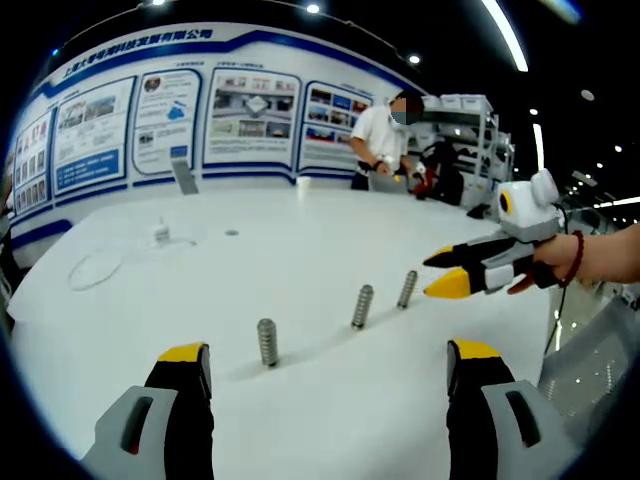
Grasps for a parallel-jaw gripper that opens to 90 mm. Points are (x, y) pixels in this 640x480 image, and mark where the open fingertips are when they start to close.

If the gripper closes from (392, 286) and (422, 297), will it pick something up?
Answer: Yes

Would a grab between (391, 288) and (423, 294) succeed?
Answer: Yes

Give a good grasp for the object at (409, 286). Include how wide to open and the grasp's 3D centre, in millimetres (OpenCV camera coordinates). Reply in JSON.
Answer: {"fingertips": [[390, 285], [425, 295]], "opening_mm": 53, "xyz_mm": [115, 63, 275]}

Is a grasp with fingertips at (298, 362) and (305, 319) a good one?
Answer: No

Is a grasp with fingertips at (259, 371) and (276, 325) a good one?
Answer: Yes

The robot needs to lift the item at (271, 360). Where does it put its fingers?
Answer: [[244, 339], [293, 353]]

